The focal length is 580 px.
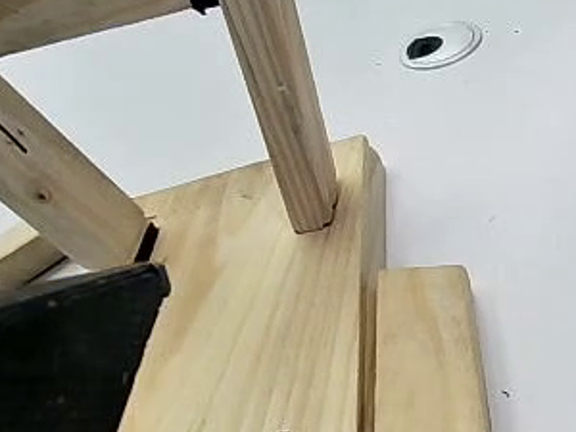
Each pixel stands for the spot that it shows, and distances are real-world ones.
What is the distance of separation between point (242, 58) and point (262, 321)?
3.87 inches

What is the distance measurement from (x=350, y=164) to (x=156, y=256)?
0.102 m

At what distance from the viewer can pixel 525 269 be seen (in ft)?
0.734

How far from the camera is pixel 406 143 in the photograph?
0.327 meters

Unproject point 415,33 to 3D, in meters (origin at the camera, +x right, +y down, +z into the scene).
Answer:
(0.091, -0.132, 0.419)

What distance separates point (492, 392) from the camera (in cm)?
19.3

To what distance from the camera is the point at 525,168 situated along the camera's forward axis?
10.55 inches

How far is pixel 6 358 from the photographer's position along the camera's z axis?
0.074 m

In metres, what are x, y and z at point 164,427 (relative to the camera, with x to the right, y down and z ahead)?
(-0.042, 0.075, 0.219)

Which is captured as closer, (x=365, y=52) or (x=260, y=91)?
(x=260, y=91)

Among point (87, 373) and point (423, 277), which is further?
point (423, 277)

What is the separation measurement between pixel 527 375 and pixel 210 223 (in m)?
0.173

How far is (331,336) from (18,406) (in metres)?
0.145

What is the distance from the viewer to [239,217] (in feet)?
0.970

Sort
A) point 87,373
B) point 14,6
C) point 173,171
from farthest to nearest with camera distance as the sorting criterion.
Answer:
point 173,171, point 14,6, point 87,373

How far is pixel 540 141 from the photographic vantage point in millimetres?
277

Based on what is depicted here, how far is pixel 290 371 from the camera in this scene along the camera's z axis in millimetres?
207

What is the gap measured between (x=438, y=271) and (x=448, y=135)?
0.120 meters

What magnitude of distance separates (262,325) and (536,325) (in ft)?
0.348

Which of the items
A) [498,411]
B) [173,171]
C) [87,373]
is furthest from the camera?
[173,171]

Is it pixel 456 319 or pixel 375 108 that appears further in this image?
pixel 375 108

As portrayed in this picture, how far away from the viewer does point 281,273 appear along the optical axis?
253 mm

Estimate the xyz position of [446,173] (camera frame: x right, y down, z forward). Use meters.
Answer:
(0.080, -0.022, 0.291)
